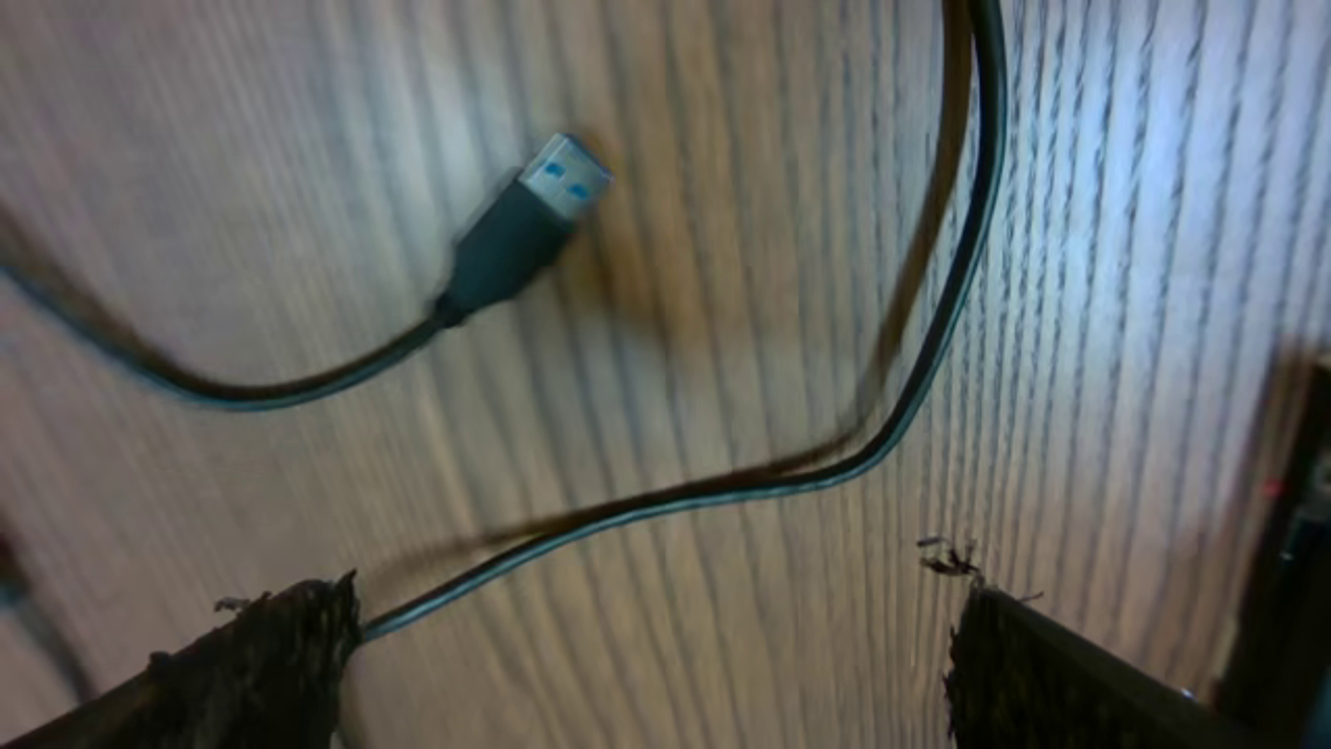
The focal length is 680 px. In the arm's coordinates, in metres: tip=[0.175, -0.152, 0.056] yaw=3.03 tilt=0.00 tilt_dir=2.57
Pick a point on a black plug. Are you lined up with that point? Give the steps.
Black plug: at (514, 240)
Spot straight below the gripper: (659, 402)
Offset right in the picture ~ -0.029 m
Offset up in the picture ~ 0.039 m
Picture right, in the arm's axes = (cos(yaw), sin(yaw)) = (cos(3.03), sin(3.03)) = (-0.994, 0.111)
Picture up, in the arm's axes = (-sin(yaw), cos(yaw)) = (-0.111, -0.994)
Move = offset right * picture right + offset up * picture up = -0.029 * (-0.994, 0.111) + 0.039 * (-0.111, -0.994) = (0.024, -0.042) m
New position = tip + move = (0.175, -0.152) + (0.024, -0.042) = (0.199, -0.194) m
Distance to move = sqrt(0.024**2 + (-0.042)**2) = 0.048 m
Lined up (within 0.02 m)? 0.048 >= 0.02, so no
